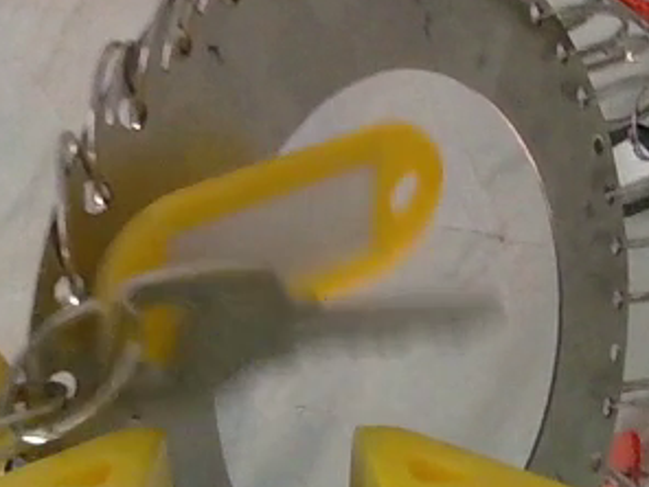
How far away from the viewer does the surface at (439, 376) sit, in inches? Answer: about 11.7 in
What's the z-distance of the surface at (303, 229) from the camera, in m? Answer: about 0.117 m
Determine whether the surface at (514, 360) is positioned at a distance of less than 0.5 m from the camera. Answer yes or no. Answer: yes
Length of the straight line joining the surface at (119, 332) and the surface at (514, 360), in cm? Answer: about 19.4 cm
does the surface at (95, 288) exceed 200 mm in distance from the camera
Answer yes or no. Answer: no
